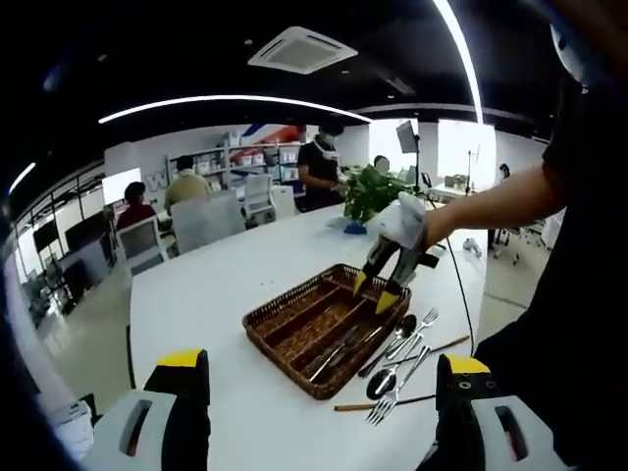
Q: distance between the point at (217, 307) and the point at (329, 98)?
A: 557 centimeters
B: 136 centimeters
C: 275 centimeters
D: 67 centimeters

A: 557 centimeters

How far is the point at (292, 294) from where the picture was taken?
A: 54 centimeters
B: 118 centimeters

A: 54 centimeters

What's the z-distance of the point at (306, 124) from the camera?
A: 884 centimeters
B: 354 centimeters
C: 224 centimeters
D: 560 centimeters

D: 560 centimeters

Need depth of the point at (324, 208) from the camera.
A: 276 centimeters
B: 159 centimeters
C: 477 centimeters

B: 159 centimeters

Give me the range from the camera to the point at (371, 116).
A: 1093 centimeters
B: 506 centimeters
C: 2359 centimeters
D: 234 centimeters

B: 506 centimeters

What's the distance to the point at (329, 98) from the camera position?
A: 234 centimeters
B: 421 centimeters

B: 421 centimeters

